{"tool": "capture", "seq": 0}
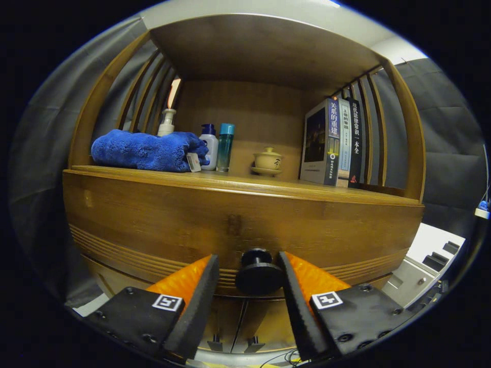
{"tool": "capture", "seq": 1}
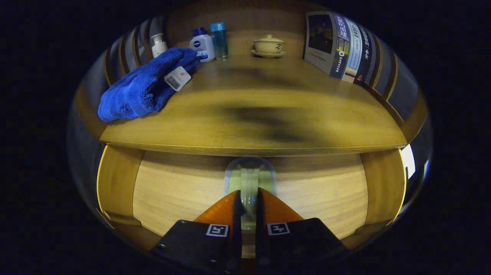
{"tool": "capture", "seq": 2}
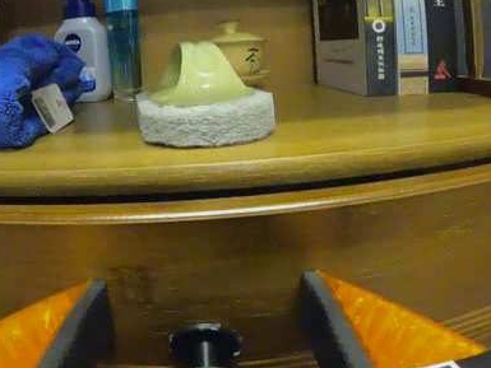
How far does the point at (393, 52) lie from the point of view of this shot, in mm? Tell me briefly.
The camera depth at the point at (393, 52) is 328 mm.
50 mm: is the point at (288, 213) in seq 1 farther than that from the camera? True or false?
True.
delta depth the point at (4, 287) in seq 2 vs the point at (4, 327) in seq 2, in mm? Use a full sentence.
The extra depth of the point at (4, 287) in seq 2 over the point at (4, 327) in seq 2 is 37 mm.
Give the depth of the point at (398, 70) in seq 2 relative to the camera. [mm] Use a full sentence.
Looking through the camera, the point at (398, 70) in seq 2 is about 335 mm away.
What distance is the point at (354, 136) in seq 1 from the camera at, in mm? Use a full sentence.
From the lens, the point at (354, 136) in seq 1 is about 93 mm away.
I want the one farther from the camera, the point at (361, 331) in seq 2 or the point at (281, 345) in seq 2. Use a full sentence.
Between the point at (361, 331) in seq 2 and the point at (281, 345) in seq 2, the one lying at greater depth is the point at (281, 345) in seq 2.
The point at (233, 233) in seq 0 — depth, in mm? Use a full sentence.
Measured from the camera, the point at (233, 233) in seq 0 is 146 mm away.
